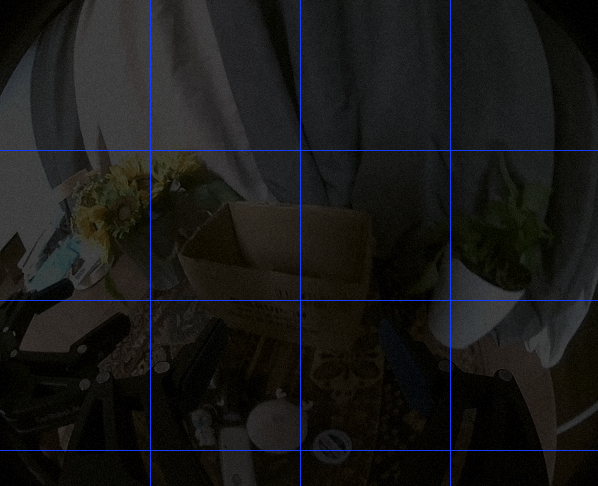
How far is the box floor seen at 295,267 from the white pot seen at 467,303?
About 11.7 in

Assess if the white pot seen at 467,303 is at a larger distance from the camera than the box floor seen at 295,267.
No

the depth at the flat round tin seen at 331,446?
About 7.6 in

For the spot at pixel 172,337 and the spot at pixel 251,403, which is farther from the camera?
The spot at pixel 172,337

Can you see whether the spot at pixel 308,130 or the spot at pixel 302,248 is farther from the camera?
The spot at pixel 302,248

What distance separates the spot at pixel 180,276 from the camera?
About 17.2 in

